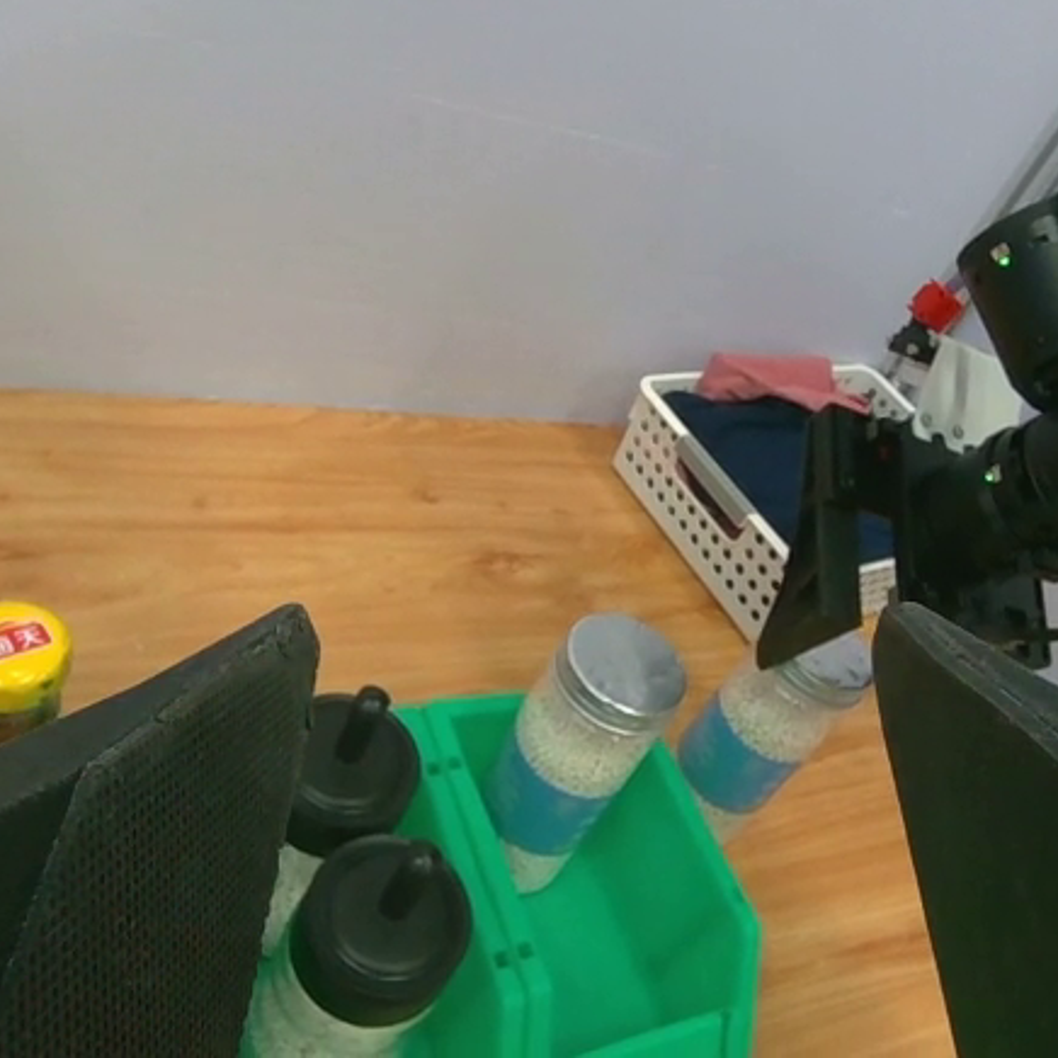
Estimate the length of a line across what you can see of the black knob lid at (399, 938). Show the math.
Actual size ≈ 5.8 cm
Edge pixels: (308, 893), (456, 967)
Apparent size = √((456 - 308)² + (967 - 893)²) = 165 px
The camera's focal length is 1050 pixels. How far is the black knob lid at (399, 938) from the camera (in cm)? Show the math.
Depth = focal length · actual size / apparent size = 1050 · 5.8 / 165 = 36.9 cm
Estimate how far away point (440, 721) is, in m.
0.48
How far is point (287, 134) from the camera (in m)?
0.59
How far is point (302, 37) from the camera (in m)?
0.56
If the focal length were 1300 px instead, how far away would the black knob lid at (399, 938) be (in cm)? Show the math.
Depth = focal length · actual size / apparent size = 1300 · 5.8 / 165 = 45.7 cm
